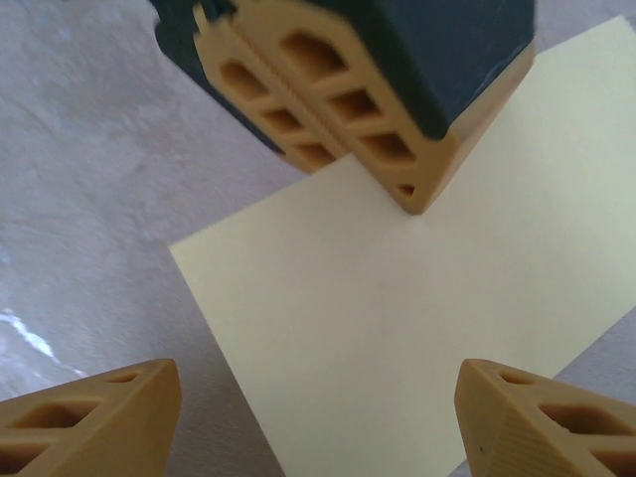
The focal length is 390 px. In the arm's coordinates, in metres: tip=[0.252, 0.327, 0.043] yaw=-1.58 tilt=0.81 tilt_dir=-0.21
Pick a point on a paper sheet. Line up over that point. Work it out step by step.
Paper sheet: at (345, 305)
Spot straight below the gripper: (318, 377)
Gap right in the picture ≈ 0.005 m
Gap up in the picture ≈ 0.016 m
Picture right, in the arm's axes = (cos(yaw), sin(yaw)) = (cos(-1.58), sin(-1.58)) = (-0.009, -1.000)
Picture up, in the arm's axes = (-sin(yaw), cos(yaw)) = (1.000, -0.009)
Move = gap right × picture right + gap up × picture up = 0.005 × (-0.009, -1.000) + 0.016 × (1.000, -0.009) = (0.016, -0.005) m
New position = tip + move = (0.252, 0.327) + (0.016, -0.005) = (0.268, 0.322) m
Length of the move = √(0.016² + (-0.005)²) = 0.017 m
Lined up to begin with (within 0.02 m)? 0.017 < 0.02, so yes
